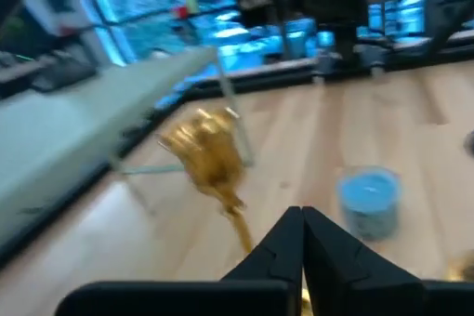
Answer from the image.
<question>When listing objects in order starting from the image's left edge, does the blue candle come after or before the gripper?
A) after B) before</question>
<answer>A)</answer>
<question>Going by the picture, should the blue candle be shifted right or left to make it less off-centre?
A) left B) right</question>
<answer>A)</answer>
